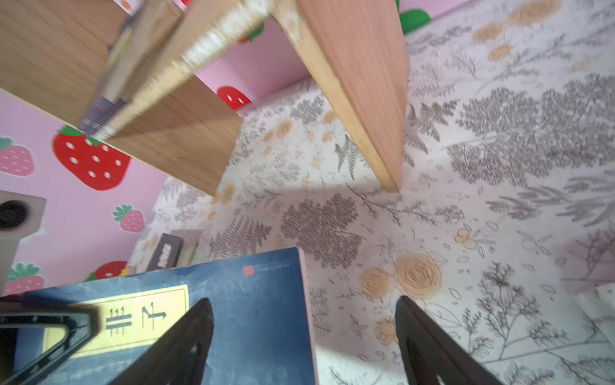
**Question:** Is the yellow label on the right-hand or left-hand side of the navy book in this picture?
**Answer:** left

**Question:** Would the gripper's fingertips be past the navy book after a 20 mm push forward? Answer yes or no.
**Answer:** No.

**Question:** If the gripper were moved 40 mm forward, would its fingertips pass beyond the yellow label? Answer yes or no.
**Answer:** Yes.

